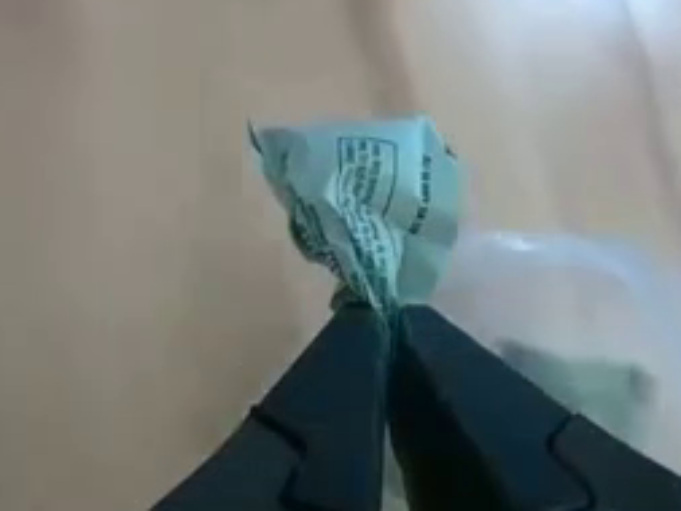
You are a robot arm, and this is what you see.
Looking through the camera, the point at (x=192, y=232) is about 19.6 cm away.
Relative to the point at (x=380, y=294), the point at (x=534, y=68) is further back by 15.5 cm.
The distance separating the point at (x=192, y=232) and the point at (x=254, y=329) is roughly 2.6 cm.
The camera is separated from the point at (x=650, y=52) by 29.3 cm.
The z-distance from the camera to the point at (x=98, y=49) is 19.6 cm.
From the lens, the point at (x=141, y=428) is about 18.0 cm away.
The depth at the point at (x=254, y=329) is 19.8 cm.
